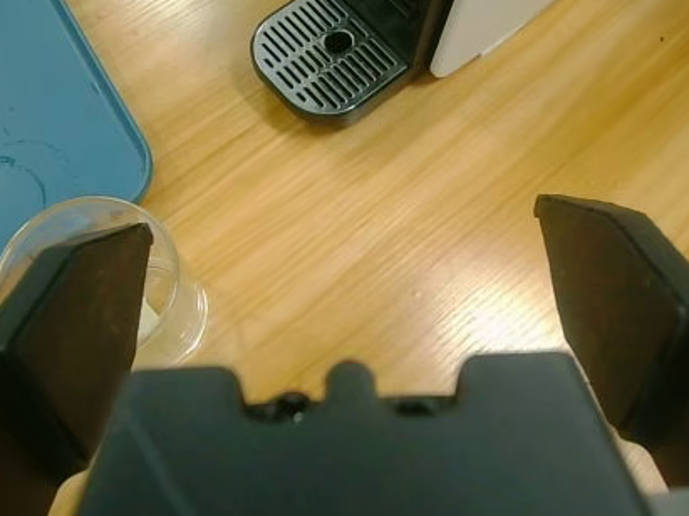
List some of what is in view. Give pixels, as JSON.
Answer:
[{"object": "clear glass tumbler", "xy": [168, 302]}]

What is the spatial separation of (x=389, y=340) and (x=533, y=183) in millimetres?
142

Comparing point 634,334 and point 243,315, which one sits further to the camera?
point 243,315

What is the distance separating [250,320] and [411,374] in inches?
3.81

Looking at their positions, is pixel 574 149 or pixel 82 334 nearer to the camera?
pixel 82 334

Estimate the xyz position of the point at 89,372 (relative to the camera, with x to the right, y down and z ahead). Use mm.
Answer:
(-47, 21, 91)

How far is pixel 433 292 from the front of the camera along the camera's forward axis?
11.73 inches

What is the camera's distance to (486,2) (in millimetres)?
289

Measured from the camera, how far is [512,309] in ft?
0.983

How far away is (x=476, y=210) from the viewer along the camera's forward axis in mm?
316

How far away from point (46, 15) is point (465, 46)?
27.5 centimetres

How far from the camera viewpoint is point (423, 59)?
1.036 ft

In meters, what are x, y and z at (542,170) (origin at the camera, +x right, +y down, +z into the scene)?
(0.130, -0.058, 0.329)

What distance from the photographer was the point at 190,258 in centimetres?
29.1

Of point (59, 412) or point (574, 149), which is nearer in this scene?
point (59, 412)

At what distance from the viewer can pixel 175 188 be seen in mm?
302

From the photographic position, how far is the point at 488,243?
1.018ft

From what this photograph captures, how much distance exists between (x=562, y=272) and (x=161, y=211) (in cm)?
24.7
